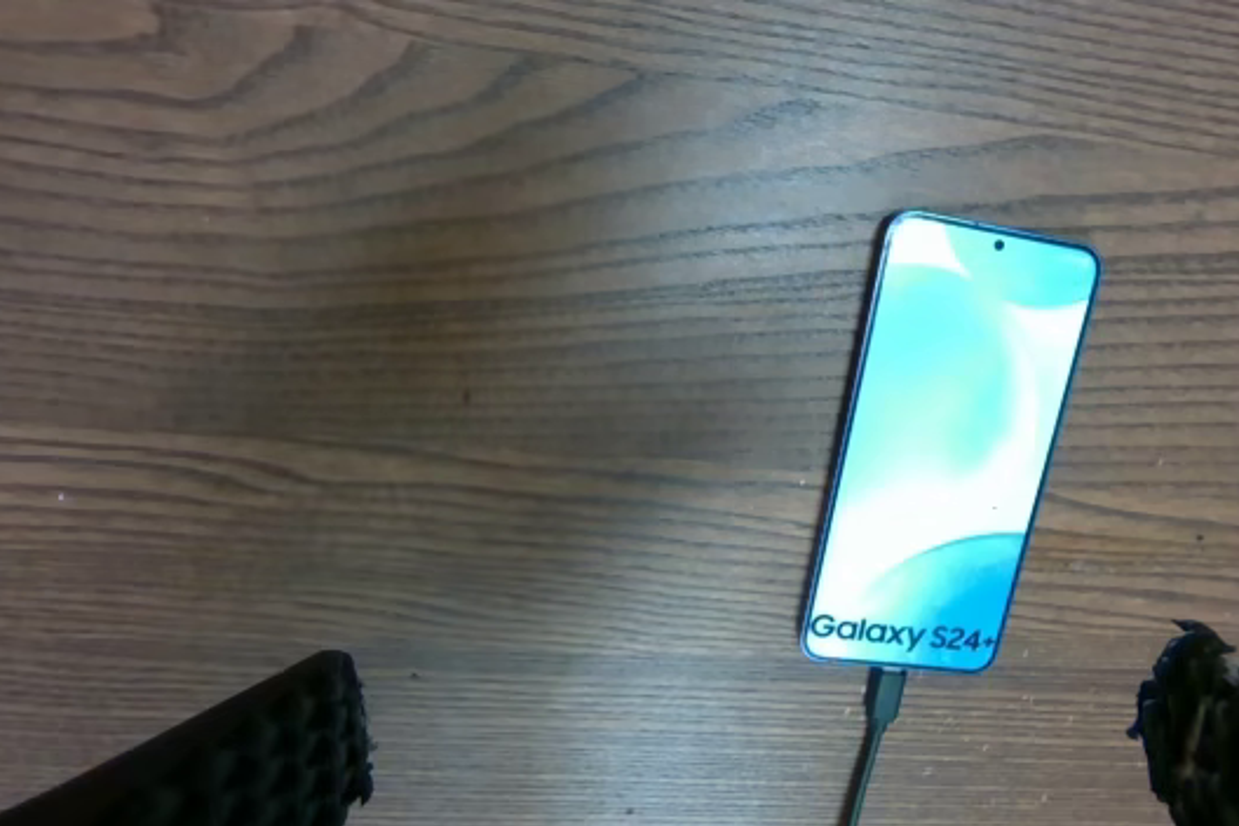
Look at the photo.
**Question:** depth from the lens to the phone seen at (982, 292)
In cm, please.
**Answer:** It's 24.7 cm away.

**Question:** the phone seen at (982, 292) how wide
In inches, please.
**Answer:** Looks like 2.9 in.

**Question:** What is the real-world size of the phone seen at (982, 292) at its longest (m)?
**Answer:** close to 0.156 m

